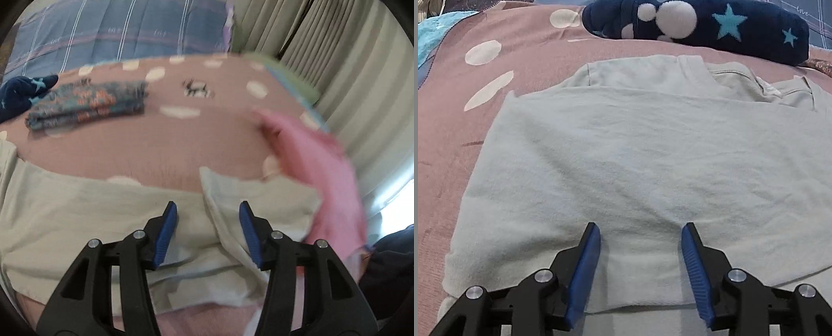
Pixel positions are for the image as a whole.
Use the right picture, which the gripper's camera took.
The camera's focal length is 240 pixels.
### Determine whether the pale grey-green T-shirt at [684, 159] or the navy star-patterned garment at [724, 21] is closer to the camera. Return JSON.
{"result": "pale grey-green T-shirt"}

### Figure out whether the surface at [784, 124] or the surface at [806, 275] is nearer the camera. Return JSON.
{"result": "surface at [806, 275]"}

### Where along the depth axis is the surface at [732, 44], counting from the camera? (in cm) Return JSON.
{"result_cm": 29.6}

### Kindly provide the distance between the pale grey-green T-shirt at [684, 159] and the surface at [602, 306]. (in cm) Return JSON.
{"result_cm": 9.6}

### Tell me the distance from the viewpoint to the surface at [749, 215]. (in cm) Return JSON.
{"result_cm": 12.0}

### what is distance between the surface at [749, 215] and the navy star-patterned garment at [724, 21]
(in cm) Return JSON.
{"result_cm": 29.4}

### Compared to the surface at [602, 306], how much farther from the lens is the surface at [455, 118]? (in cm) Return JSON.
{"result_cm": 11.6}

### depth of the surface at [539, 86]
(in cm) Return JSON.
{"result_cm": 22.0}

